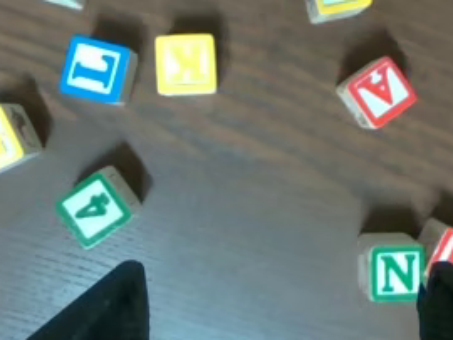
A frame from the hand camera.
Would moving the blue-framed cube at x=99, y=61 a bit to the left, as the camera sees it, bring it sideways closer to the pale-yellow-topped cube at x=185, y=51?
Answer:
No.
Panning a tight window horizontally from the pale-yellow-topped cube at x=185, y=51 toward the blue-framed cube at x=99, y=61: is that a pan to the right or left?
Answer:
Left.
